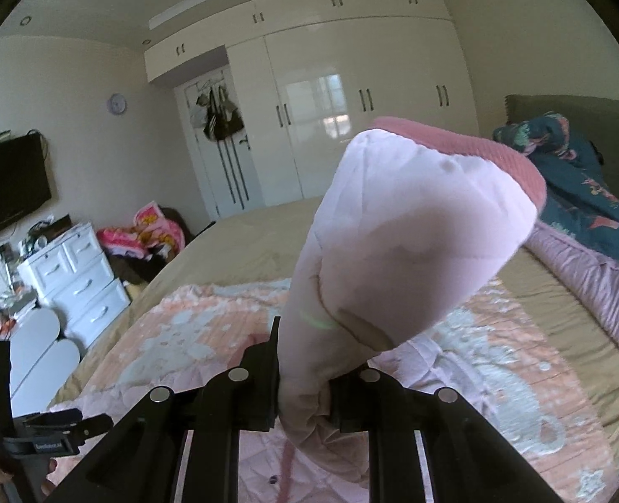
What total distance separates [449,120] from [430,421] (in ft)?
9.018

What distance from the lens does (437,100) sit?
6.444 ft

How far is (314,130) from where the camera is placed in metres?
2.260

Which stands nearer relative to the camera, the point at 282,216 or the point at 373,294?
the point at 373,294

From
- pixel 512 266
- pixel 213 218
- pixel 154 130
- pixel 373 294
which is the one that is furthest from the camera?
pixel 213 218

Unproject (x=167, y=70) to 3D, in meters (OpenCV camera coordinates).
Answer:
(-1.541, -2.021, 1.987)

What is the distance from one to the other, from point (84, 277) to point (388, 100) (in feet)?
9.060

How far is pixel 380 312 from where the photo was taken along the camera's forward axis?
6.3 cm

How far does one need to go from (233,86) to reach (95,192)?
6.400 ft

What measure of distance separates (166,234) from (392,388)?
224.2cm

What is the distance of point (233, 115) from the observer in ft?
8.653

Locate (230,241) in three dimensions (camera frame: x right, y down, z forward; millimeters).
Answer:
(-365, -47, 1157)

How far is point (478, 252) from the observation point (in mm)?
53

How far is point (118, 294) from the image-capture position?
1.299 m

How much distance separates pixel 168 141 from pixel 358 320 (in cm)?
323.9

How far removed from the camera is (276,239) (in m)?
1.053

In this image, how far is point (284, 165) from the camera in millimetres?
2437

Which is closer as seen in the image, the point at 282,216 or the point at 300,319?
the point at 300,319

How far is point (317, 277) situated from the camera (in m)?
0.075

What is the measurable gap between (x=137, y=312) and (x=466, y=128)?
2922 millimetres

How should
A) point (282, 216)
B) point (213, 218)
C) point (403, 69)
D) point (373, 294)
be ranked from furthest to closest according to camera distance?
point (213, 218), point (403, 69), point (282, 216), point (373, 294)

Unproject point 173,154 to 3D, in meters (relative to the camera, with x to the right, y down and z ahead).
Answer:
(-1.612, -1.170, 2.611)

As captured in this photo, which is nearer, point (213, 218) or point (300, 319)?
point (300, 319)
